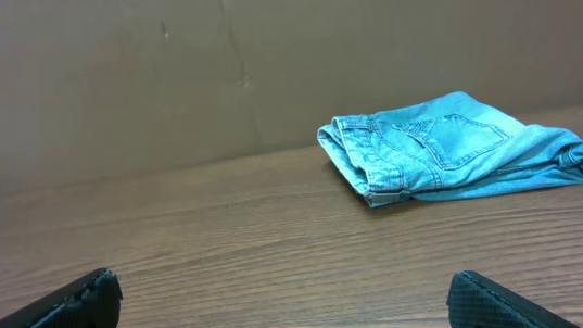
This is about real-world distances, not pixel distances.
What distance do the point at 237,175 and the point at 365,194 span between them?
25.3 cm

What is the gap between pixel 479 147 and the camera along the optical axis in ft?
1.521

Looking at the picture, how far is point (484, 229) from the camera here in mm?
368

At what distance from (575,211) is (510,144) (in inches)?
3.95

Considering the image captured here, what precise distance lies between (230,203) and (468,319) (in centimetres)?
44.6

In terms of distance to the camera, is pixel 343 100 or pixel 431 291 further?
pixel 343 100

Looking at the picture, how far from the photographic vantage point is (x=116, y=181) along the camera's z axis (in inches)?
26.19

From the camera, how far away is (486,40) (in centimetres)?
55.6

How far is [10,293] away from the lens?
1.381 ft

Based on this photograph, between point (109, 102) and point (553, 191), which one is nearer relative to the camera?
point (553, 191)

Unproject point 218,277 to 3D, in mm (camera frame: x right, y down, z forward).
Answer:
(-79, 122, 380)

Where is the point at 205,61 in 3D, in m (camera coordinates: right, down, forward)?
(-0.141, -0.169, 0.572)

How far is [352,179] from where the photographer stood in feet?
1.467

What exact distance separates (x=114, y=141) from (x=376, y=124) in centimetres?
47.1

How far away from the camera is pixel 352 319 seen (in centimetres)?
30.2

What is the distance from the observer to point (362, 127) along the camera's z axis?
1.646ft

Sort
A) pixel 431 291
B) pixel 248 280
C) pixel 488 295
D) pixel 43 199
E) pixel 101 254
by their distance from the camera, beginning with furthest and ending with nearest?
1. pixel 43 199
2. pixel 101 254
3. pixel 248 280
4. pixel 431 291
5. pixel 488 295

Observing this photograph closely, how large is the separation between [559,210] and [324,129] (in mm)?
297

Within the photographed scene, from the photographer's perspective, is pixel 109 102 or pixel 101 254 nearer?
pixel 101 254

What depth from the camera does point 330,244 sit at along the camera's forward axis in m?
0.393

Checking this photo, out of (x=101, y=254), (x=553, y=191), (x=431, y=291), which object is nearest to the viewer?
(x=431, y=291)

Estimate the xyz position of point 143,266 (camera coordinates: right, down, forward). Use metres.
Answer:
(-0.178, 0.123, 0.420)

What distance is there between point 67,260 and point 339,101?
47.0 centimetres
